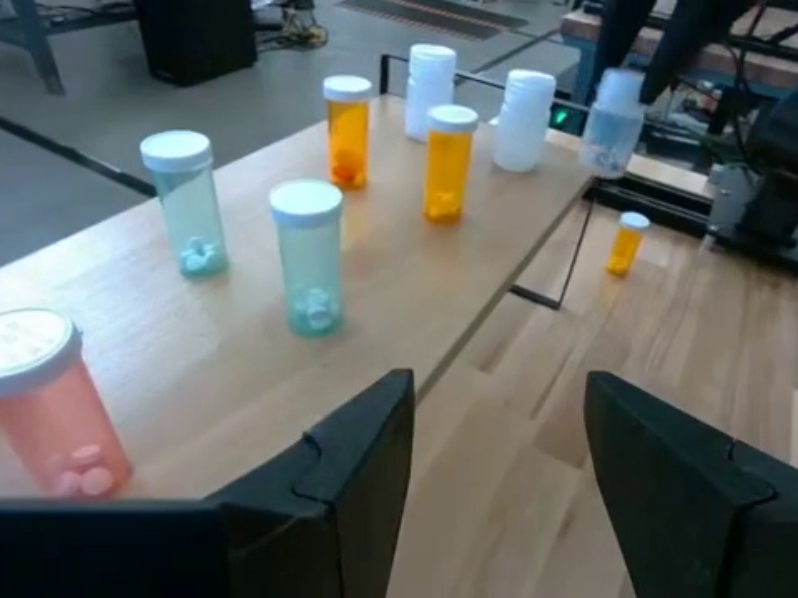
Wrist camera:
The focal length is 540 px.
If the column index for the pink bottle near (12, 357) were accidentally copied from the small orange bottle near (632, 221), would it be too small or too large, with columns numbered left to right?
Too large
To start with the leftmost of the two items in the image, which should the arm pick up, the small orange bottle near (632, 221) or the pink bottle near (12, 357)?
The pink bottle
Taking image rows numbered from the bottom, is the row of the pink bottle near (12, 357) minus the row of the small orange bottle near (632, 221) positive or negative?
Negative
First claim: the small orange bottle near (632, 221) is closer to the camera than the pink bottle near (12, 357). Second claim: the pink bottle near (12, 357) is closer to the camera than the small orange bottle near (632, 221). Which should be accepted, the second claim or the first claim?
The second claim
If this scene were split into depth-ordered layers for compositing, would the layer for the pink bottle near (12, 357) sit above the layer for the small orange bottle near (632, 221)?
Yes
